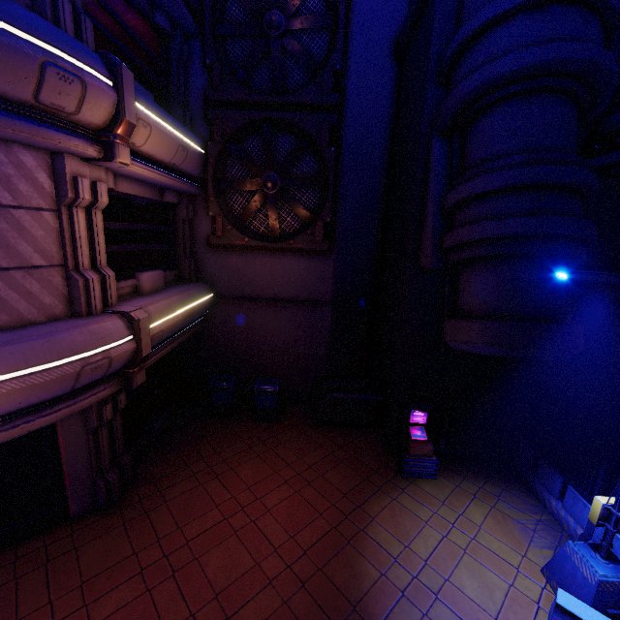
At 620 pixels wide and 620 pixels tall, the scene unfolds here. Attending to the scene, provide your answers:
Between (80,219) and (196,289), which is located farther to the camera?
(196,289)

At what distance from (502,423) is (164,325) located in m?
10.1

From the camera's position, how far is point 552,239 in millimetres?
5902

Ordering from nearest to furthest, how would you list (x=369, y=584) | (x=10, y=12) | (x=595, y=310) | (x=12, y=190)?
1. (x=10, y=12)
2. (x=12, y=190)
3. (x=369, y=584)
4. (x=595, y=310)

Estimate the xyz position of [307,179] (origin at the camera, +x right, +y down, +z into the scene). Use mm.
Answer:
(-76, -4111, 9781)

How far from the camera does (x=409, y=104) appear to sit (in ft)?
32.3

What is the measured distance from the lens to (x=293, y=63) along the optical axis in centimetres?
934

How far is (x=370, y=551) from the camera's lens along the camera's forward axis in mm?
6582

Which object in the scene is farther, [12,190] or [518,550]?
[518,550]

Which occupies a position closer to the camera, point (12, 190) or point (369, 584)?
point (12, 190)

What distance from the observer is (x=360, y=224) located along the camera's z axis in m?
11.8

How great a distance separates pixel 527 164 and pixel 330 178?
5210 mm

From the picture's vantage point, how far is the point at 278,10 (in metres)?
8.76

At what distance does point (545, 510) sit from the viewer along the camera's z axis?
25.8ft

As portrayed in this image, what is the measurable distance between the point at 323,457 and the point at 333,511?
1.86m

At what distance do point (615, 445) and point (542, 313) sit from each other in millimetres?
3309

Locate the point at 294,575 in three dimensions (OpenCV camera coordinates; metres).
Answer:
(-0.31, 5.18, 6.04)

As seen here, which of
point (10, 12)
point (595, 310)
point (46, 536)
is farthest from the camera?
point (595, 310)

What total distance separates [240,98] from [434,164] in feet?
19.6

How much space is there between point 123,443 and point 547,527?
34.6 ft

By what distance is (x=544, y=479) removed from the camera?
8.12m

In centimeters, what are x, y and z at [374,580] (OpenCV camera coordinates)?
(125, 526, 603)

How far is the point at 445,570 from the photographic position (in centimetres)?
629
